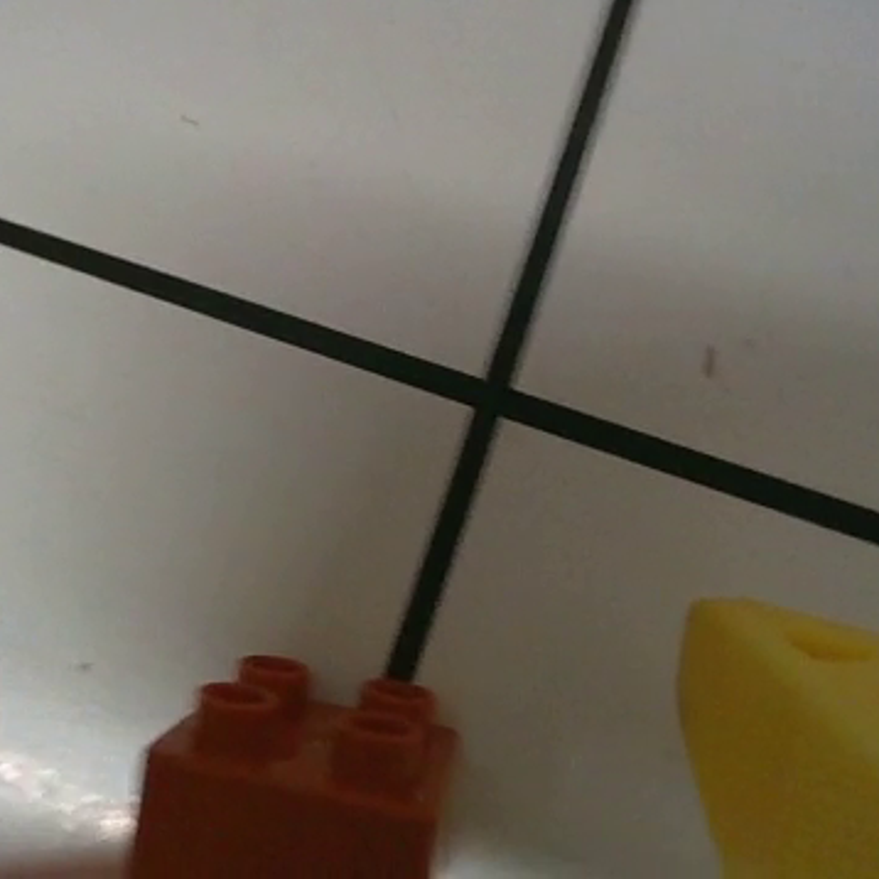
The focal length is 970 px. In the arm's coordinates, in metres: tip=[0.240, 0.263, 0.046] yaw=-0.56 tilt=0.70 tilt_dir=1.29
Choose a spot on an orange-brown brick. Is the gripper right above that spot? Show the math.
Orange-brown brick: pixel (300, 784)
Going straight down, the gripper lands at: (389, 616)
Gap right in the picture ~ -0.005 m
Gap up in the picture ~ -0.013 m
Picture right, in the arm's axes = (cos(yaw), sin(yaw)) = (cos(-0.56), sin(-0.56)) = (0.847, -0.531)
Picture up, in the arm's axes = (-sin(yaw), cos(yaw)) = (0.531, 0.847)
Move = gap right * picture right + gap up * picture up = -0.005 * (0.847, -0.531) + (-0.013) * (0.531, 0.847) = (-0.011, -0.008) m
Goal = tip + move = (0.240, 0.263) + (-0.011, -0.008) = (0.229, 0.255) m
Distance to move = sqrt((-0.011)**2 + (-0.008)**2) = 0.014 m
Lined up (within 0.02 m)? 0.014 < 0.02, so yes
